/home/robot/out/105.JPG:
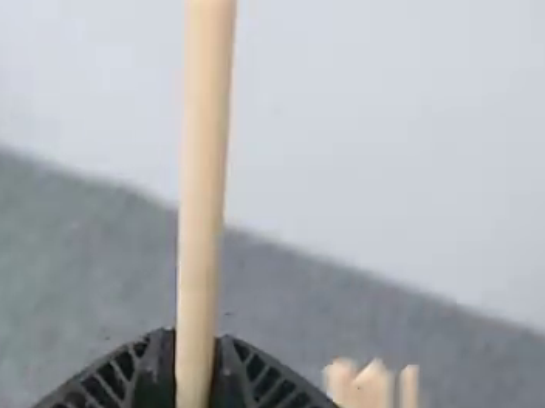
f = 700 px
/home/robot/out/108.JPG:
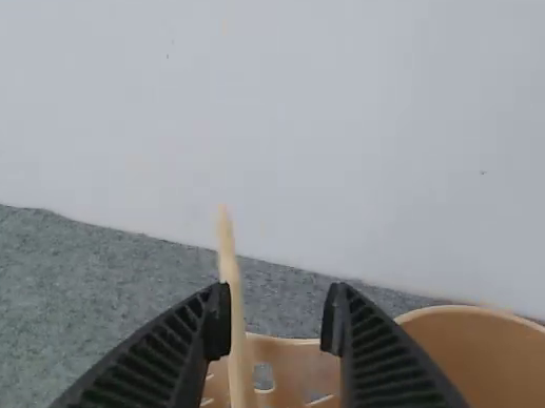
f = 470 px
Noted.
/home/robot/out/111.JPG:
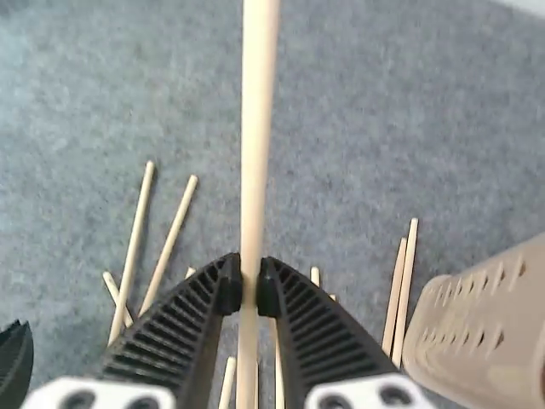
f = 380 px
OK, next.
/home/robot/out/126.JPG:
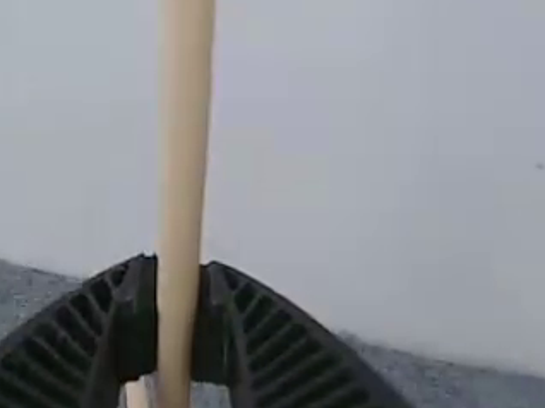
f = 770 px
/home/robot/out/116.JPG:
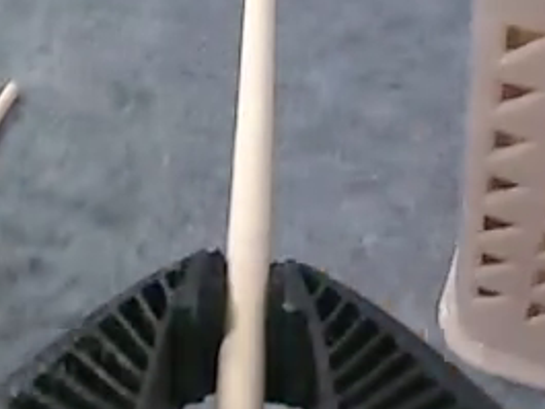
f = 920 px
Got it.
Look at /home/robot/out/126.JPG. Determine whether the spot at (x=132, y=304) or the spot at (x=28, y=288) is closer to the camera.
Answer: The spot at (x=132, y=304).
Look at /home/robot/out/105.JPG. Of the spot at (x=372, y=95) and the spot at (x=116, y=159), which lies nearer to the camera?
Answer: The spot at (x=372, y=95).
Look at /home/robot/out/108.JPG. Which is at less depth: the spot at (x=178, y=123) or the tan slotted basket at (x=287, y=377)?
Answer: The tan slotted basket at (x=287, y=377).
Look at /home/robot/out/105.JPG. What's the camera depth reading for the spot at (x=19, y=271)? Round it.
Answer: 49 cm.
